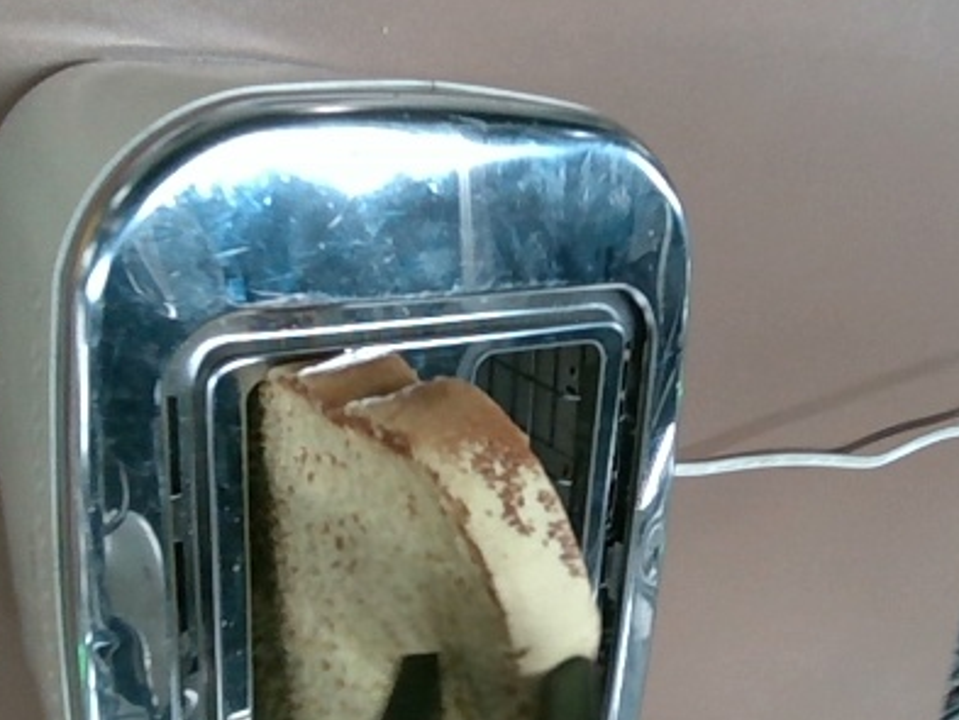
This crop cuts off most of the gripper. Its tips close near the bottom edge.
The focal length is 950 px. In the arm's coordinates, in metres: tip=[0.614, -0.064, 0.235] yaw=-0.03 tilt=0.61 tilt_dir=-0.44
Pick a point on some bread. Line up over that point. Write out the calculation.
Bread: at (408, 555)
Where the gripper would land: (493, 706)
Error right in the picture ≈ -0.009 m
Error up in the picture ≈ 0.027 m
Picture right, in the arm's axes = (cos(yaw), sin(yaw)) = (cos(-0.03), sin(-0.03)) = (1.000, -0.030)
Picture up, in the arm's axes = (-sin(yaw), cos(yaw)) = (0.030, 1.000)
Move = error right * picture right + error up * picture up = -0.009 * (1.000, -0.030) + 0.027 * (0.030, 1.000) = (-0.008, 0.027) m
New position = tip + move = (0.614, -0.064) + (-0.008, 0.027) = (0.606, -0.037) m
Length of the move = sqrt((-0.008)^2 + 0.027^2) = 0.028 m
Lined up to begin with (within 0.02 m)? 0.028 >= 0.02, so no
